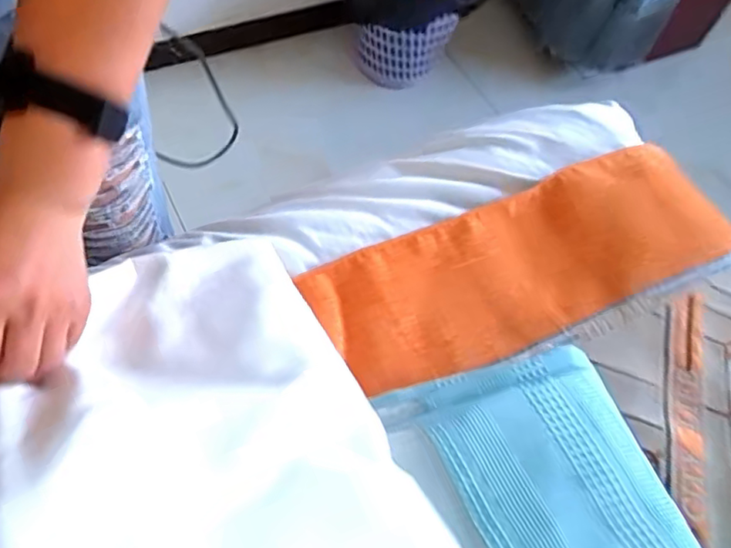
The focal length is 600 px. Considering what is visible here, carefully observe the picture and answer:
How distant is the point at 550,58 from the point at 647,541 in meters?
1.48

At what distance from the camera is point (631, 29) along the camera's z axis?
1.54 metres

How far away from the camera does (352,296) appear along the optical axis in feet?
1.61

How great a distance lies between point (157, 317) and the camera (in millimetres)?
398

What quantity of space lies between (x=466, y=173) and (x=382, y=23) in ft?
3.05

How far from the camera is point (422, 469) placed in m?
0.37

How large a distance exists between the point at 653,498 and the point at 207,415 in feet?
0.95

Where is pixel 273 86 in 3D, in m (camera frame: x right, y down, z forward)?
(-0.233, -0.441, 1.491)

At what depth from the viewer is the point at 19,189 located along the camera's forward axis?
33.0 cm

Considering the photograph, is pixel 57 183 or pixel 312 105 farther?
pixel 312 105

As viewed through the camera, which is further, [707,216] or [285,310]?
[707,216]

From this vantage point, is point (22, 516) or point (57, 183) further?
point (57, 183)

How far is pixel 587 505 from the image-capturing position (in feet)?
1.25

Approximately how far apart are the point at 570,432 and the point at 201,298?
26.5 cm

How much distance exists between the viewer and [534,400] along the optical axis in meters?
0.41

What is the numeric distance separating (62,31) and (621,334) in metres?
0.45

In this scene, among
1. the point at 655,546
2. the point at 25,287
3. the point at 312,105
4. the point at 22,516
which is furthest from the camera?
the point at 312,105

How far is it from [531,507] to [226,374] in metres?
0.20

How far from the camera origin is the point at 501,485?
1.227 ft

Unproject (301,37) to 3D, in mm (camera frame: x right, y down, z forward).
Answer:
(-167, -559, 1519)

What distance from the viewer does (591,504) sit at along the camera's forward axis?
381mm

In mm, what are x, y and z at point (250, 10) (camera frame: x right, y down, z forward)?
(-286, -619, 1497)

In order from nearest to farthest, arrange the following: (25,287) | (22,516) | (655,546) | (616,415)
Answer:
(22,516) → (25,287) → (655,546) → (616,415)
